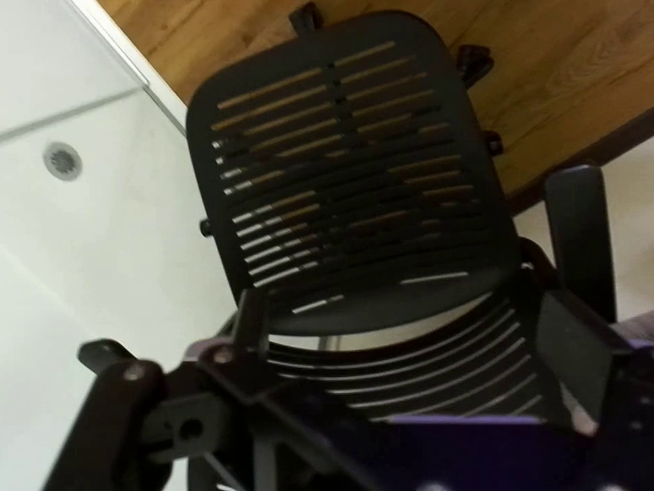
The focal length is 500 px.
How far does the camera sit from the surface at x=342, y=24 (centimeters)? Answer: 70.4
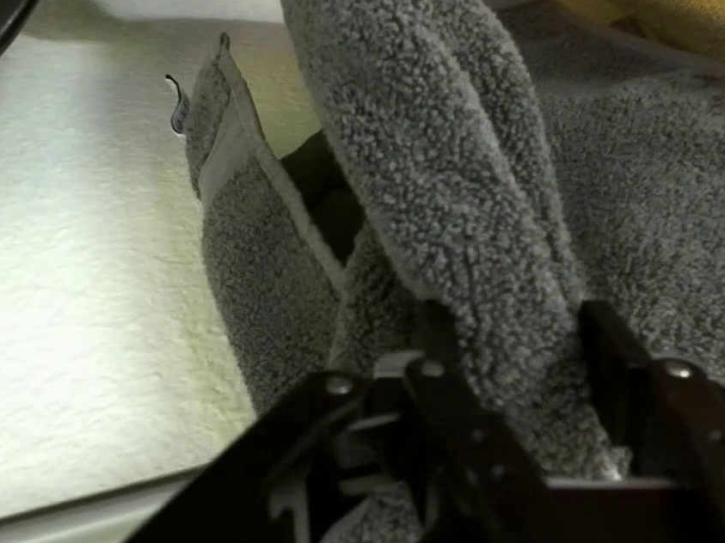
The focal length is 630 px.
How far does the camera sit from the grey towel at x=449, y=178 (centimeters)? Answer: 15.9
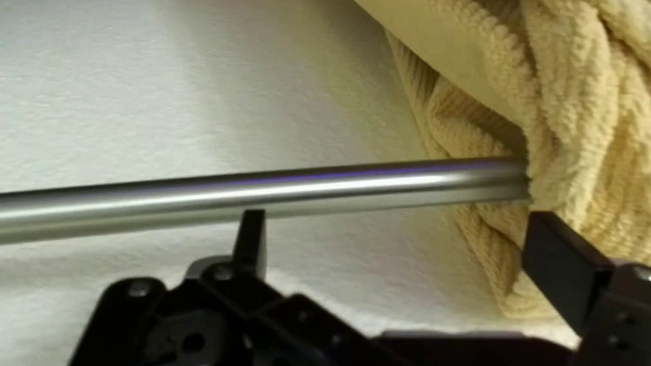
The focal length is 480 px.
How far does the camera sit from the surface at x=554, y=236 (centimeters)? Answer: 14.4
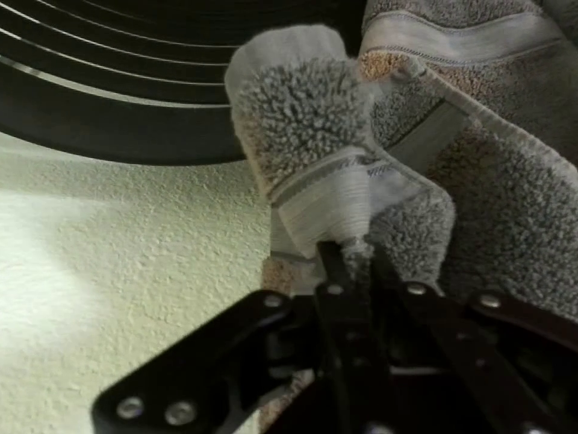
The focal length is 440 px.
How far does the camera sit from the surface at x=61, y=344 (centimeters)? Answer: 34.5
